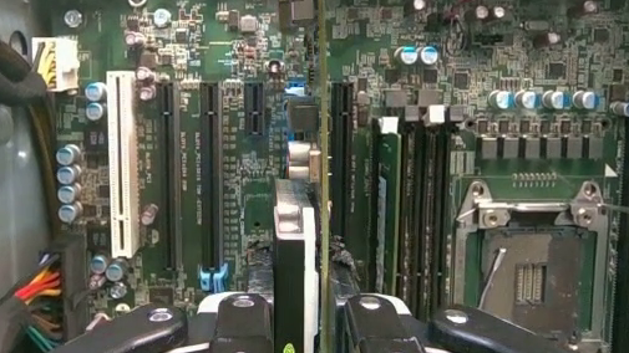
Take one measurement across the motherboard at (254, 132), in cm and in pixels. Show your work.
Physical span ≈ 27.4 cm
Edge pixels: (57, 115), (620, 165)
Span in pixels = √((620 − 57)² + (165 − 115)²) = 565 px
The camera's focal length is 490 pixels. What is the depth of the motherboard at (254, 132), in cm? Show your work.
Distance = focal length × physical span / span in pixels = 490 × 27.4 / 565 = 23.8 cm
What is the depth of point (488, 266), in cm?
24.0
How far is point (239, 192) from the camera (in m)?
0.238
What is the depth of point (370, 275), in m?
0.238
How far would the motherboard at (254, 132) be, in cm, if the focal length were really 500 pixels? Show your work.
Distance = focal length × physical span / span in pixels = 500 × 27.4 / 565 = 24.2 cm
